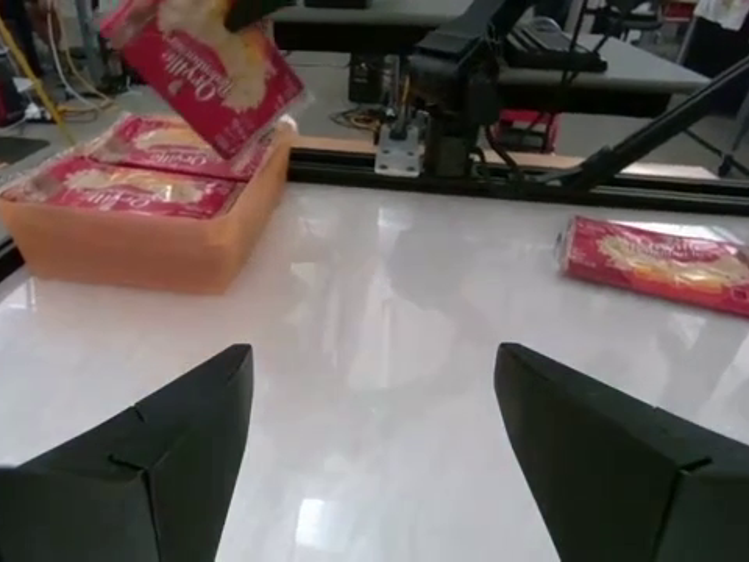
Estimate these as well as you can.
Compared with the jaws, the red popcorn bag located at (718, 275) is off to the right.
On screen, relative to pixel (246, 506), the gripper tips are higher.
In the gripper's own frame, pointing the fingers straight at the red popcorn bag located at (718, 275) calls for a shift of 11.9 inches to the right and 2.9 inches down.
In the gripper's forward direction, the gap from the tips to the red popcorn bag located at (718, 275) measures 11.2 inches.
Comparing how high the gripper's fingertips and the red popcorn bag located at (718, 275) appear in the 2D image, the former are lower.
